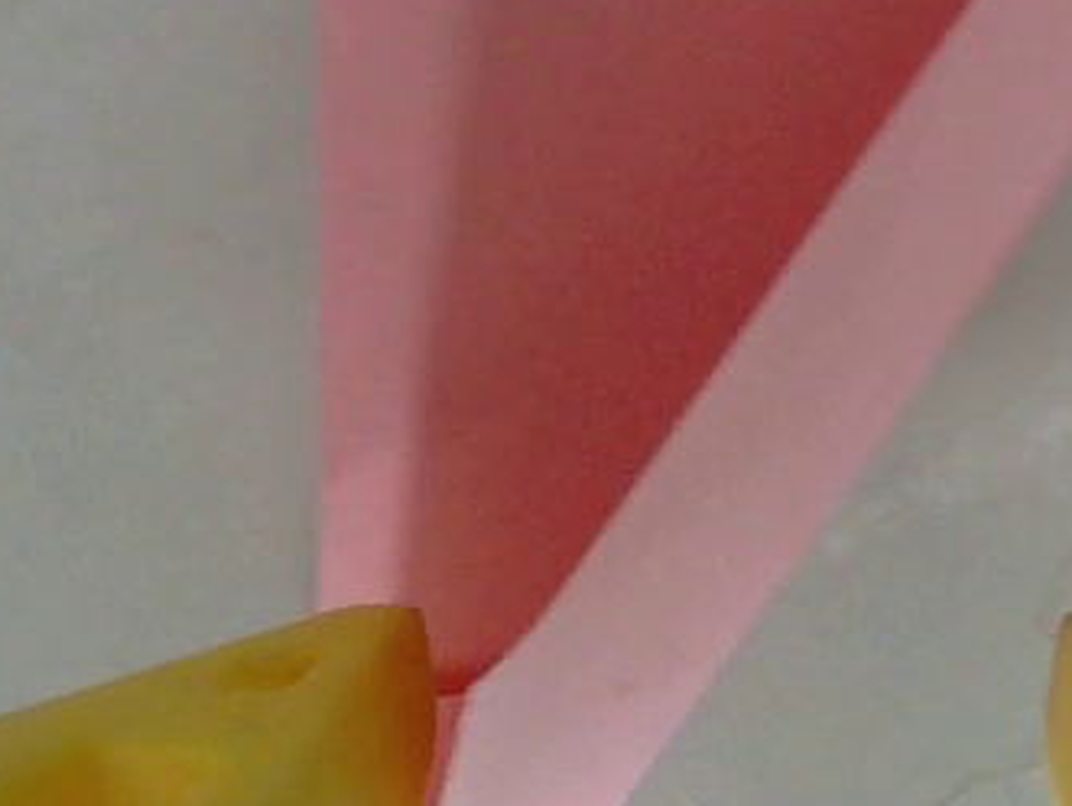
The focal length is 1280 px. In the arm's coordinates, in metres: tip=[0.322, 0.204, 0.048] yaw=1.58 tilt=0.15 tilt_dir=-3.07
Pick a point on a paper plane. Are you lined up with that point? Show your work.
Paper plane: at (677, 89)
Where the gripper would land: (751, 458)
Offset right in the picture ≈ -0.007 m
Offset up in the picture ≈ 0.036 m
Picture right, in the arm's axes = (cos(yaw), sin(yaw)) = (cos(1.58), sin(1.58)) = (-0.009, 1.000)
Picture up, in the arm's axes = (-sin(yaw), cos(yaw)) = (-1.000, -0.009)
Move = offset right * picture right + offset up * picture up = -0.007 * (-0.009, 1.000) + 0.036 * (-1.000, -0.009) = (-0.036, -0.007) m
Goal = tip + move = (0.322, 0.204) + (-0.036, -0.007) = (0.286, 0.197) m
Distance to move = sqrt((-0.036)^2 + (-0.007)^2) = 0.037 m
Lined up (within 0.02 m)? 0.037 >= 0.02, so no
